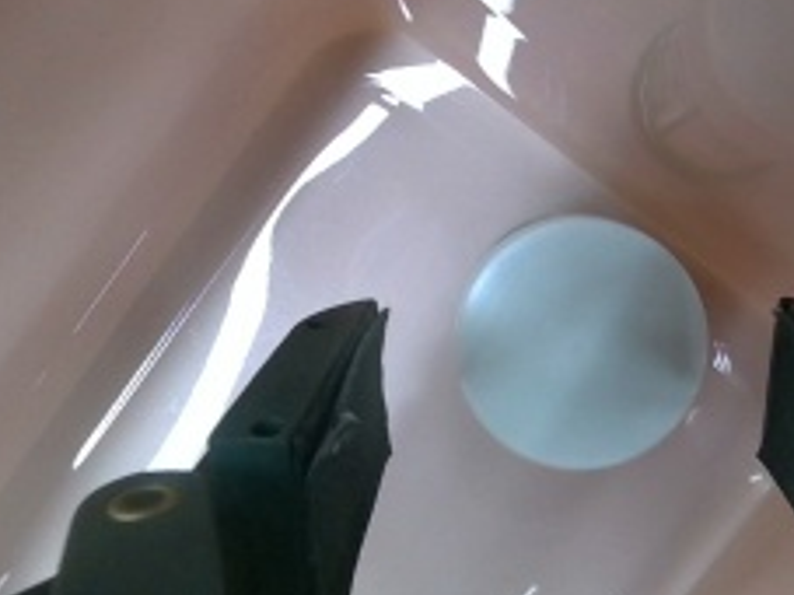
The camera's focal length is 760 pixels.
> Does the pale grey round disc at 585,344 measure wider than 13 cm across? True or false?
False.
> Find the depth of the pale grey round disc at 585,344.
Maybe 0.17 m.
